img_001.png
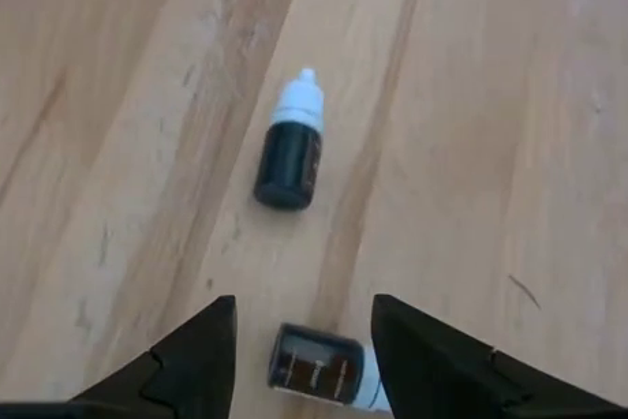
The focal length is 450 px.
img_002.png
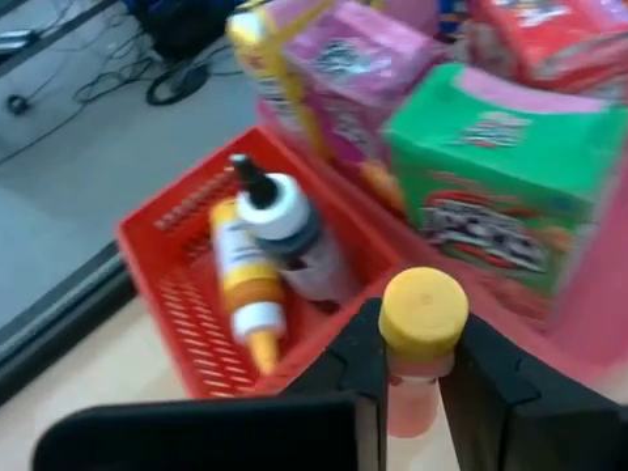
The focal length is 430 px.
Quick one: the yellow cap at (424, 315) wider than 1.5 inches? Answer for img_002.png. No
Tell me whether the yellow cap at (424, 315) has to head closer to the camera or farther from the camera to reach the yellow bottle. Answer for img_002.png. farther
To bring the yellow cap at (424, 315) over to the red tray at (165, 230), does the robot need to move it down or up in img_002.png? up
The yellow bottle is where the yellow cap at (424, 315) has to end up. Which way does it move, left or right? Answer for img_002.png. left
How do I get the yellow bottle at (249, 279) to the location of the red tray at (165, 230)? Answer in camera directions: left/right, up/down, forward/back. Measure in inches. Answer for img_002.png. 2.5 left; 1.1 up; 1.3 forward
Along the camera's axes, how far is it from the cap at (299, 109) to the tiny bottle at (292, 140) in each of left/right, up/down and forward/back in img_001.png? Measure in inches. 0.1 left; 0.4 down; 0.2 back
